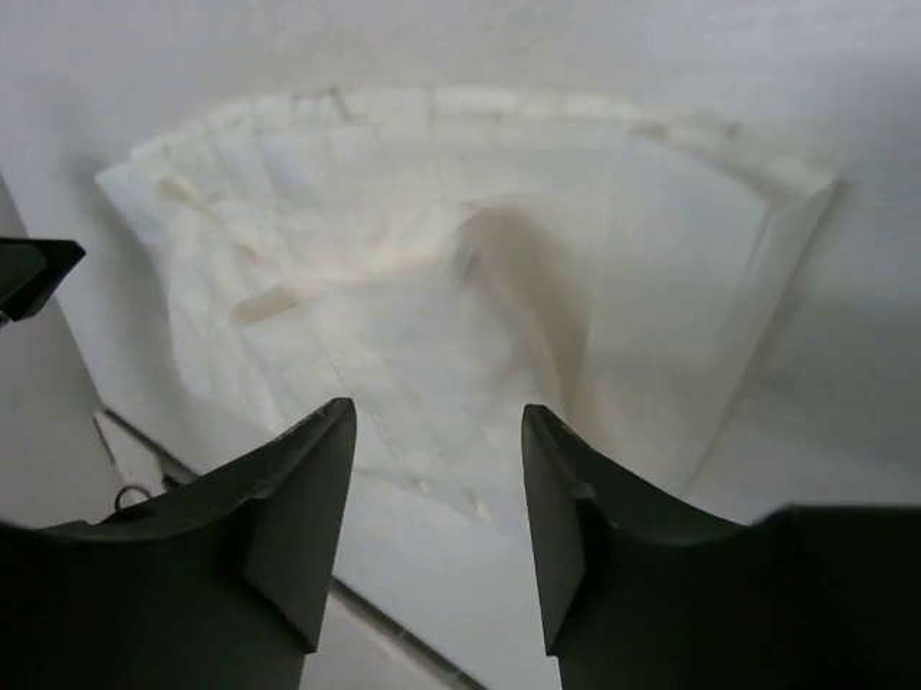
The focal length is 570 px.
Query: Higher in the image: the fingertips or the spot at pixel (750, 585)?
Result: The fingertips
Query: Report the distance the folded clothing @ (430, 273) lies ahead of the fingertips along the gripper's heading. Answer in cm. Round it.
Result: 9 centimeters
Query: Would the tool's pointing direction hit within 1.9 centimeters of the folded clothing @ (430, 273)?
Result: No
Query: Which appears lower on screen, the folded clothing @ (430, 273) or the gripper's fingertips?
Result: The gripper's fingertips
